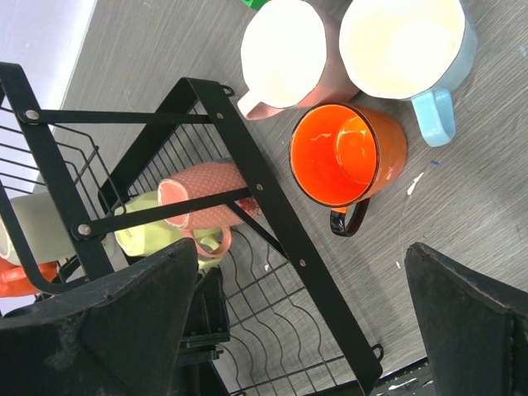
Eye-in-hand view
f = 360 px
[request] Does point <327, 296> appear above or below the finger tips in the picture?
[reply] Below.
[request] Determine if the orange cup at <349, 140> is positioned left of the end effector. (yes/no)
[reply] No.
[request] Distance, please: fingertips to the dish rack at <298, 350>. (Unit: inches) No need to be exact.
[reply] 14 in.
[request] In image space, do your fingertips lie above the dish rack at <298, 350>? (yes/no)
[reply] Yes.
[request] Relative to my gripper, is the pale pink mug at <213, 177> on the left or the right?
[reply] Left.
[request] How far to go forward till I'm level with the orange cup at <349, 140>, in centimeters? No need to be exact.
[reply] 21 cm.
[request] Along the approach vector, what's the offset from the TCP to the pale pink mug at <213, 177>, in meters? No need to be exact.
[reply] 0.17 m.
